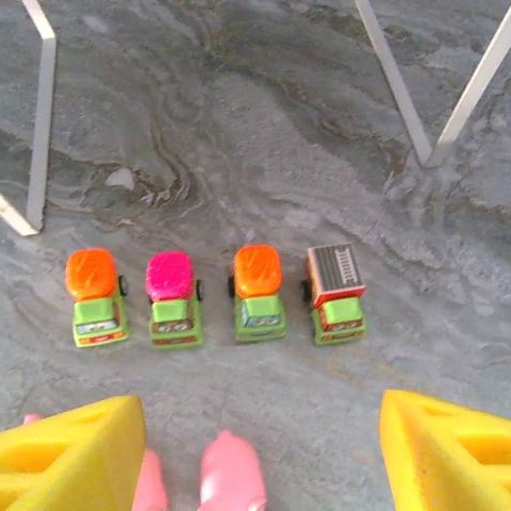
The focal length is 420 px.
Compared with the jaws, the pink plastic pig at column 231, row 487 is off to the left.
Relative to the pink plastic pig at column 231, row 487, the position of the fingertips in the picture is higher.
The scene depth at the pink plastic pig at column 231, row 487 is 8 inches.
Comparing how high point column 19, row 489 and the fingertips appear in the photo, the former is lower.
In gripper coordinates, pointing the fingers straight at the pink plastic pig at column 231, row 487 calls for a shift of 1 inch to the left and 4 inches down.
